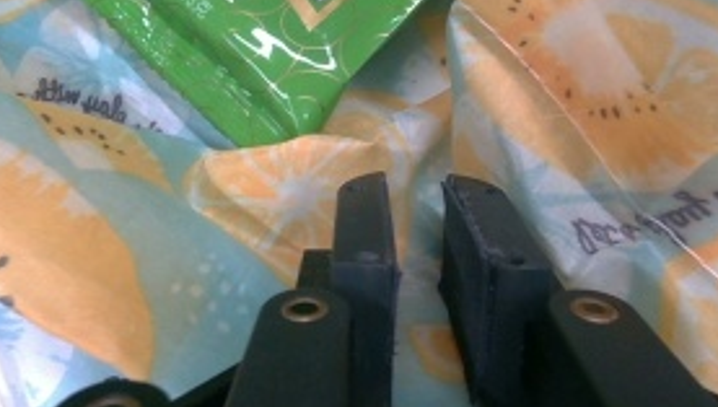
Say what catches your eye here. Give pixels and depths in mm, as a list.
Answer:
- bag [620, 71]: 95 mm

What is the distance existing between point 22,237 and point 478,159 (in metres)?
0.069

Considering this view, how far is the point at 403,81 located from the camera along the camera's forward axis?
0.101 m

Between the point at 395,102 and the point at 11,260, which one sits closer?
the point at 11,260

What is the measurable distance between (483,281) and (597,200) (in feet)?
0.104

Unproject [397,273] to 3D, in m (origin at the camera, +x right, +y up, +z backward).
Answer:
(0.005, -0.009, -0.073)

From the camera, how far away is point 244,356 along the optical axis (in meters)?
0.062

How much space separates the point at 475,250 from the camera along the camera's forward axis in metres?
0.076

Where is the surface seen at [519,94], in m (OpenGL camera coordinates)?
(0.027, 0.018, -0.093)

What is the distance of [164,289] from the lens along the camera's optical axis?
79mm

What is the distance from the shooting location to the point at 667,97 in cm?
9.5

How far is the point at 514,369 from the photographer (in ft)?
0.243

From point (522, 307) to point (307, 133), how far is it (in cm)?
4.1

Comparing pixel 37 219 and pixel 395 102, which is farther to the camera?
pixel 395 102

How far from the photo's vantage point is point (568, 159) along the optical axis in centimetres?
9.2

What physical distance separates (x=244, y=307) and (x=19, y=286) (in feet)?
0.097

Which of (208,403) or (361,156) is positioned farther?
(361,156)

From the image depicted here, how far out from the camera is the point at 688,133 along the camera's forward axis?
0.095 m
